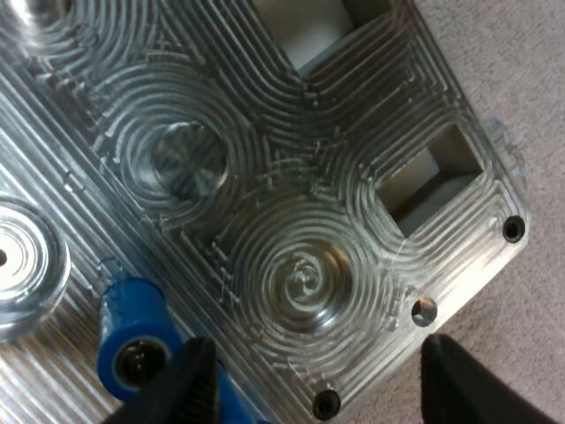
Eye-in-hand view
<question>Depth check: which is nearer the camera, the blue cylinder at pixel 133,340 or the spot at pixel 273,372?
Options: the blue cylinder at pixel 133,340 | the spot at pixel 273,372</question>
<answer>the blue cylinder at pixel 133,340</answer>
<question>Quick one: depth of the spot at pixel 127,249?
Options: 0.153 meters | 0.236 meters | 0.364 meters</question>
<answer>0.153 meters</answer>
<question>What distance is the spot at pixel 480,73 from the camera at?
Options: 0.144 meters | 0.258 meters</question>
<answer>0.258 meters</answer>
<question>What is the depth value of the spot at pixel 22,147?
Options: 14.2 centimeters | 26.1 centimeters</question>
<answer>14.2 centimeters</answer>
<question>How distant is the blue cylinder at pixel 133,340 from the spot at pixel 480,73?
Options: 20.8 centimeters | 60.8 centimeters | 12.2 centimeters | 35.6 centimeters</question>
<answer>20.8 centimeters</answer>
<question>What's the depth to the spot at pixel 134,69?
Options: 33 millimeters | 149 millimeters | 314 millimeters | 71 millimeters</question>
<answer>149 millimeters</answer>
